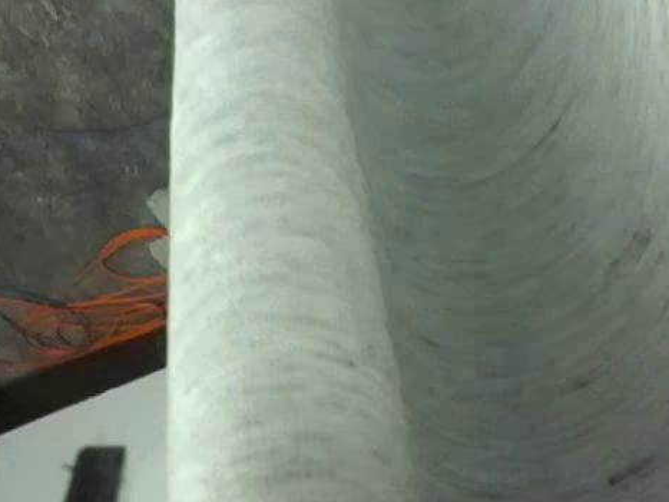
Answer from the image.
hey which is further back, the spot at (383,224) or the spot at (36,83)
Answer in a sentence. -> Of the pair the spot at (383,224) and the spot at (36,83), the one farther out is the spot at (36,83).
Depth reading at the spot at (175,274), in m? Answer in a sentence. -> The spot at (175,274) sits 0.249 m from the camera.
The spot at (520,191) — depth, in m? Answer in a sentence. -> The camera is separated from the spot at (520,191) by 0.374 m.
Distance of the spot at (668,174) from the lens, in m? Answer in a sentence. -> The z-distance from the camera to the spot at (668,174) is 0.300 m.
please estimate depth for the spot at (23,144)
(Unit: m) Answer in a sentence. -> The spot at (23,144) lies at roughly 1.961 m from the camera.
Give me the direct distance from the spot at (36,83) to the spot at (383,224). (Unit: m) Answer in a sentence. -> The distance from the spot at (36,83) to the spot at (383,224) is 1.630 m.
